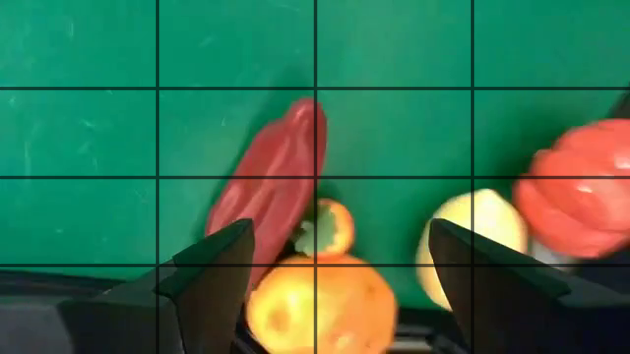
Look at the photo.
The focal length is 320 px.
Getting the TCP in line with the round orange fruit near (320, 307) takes zero inches left and two inches down.
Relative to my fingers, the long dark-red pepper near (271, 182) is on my left.
